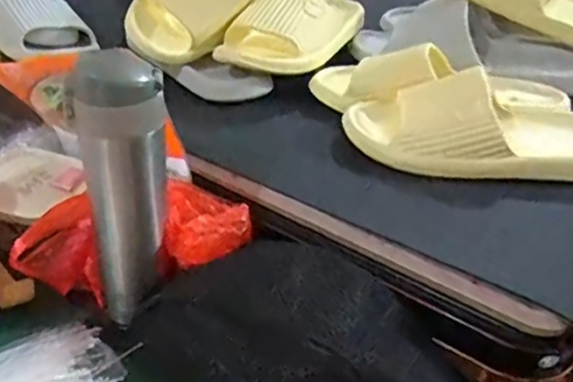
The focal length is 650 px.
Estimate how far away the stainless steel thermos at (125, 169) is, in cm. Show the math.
Edge pixels: (118, 47), (118, 325)
Real span across the line of sight ~ 22.3 cm
Span in the image = 325 - 47 = 278 px
Distance = focal length * real span / span in the image = 650 * 22.3 / 278 = 52.1 cm
